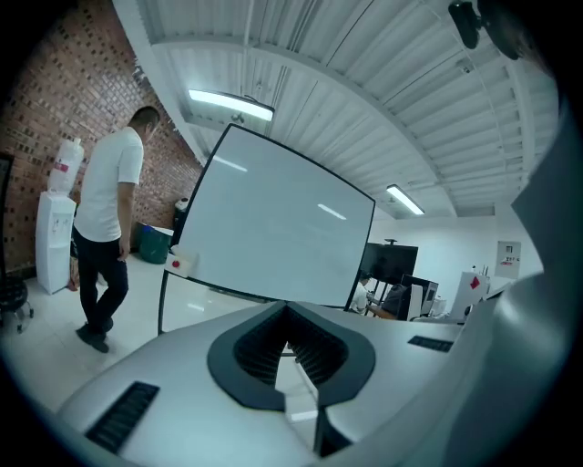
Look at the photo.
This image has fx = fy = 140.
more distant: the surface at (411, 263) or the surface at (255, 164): the surface at (411, 263)
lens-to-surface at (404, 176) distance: 7 ft
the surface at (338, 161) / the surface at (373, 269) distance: 7 ft
